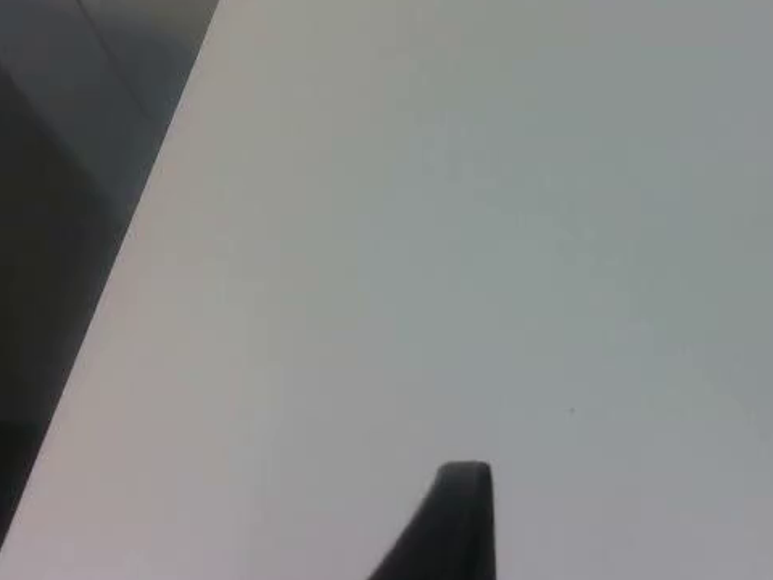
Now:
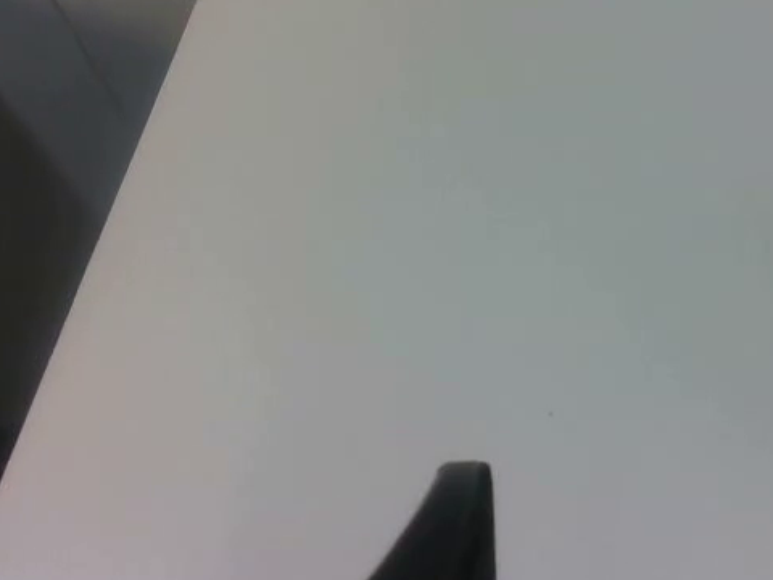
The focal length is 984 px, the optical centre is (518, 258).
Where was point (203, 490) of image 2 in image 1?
[229, 485]
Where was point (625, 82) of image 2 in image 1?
[645, 80]
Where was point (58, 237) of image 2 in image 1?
[82, 236]
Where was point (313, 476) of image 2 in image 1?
[337, 471]
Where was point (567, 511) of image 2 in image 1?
[589, 507]
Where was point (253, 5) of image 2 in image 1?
[274, 5]
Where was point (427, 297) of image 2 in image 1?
[449, 294]
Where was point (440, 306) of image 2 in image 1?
[462, 304]
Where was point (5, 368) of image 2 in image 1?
[30, 365]
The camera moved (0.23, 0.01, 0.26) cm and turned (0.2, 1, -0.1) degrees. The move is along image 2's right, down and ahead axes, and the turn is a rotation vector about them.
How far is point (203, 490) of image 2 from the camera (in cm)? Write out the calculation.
In image 1: (229, 485)
Lens distortion: small
Corrected for the turn = (229, 485) rotated by (-0.2, -1, 0.1) degrees = (210, 489)
Shift in x = 210 - 203 = 7 px, too small to triangulate
Depth: about 45.5 cm
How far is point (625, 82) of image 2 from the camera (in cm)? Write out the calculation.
In image 1: (645, 80)
Lens distortion: small
Corrected for the turn = (645, 80) rotated by (-0.2, -1, 0.1) degrees = (628, 84)
Shift in x = 628 - 625 = 3 px, too small to triangulate
Depth: about 59.8 cm
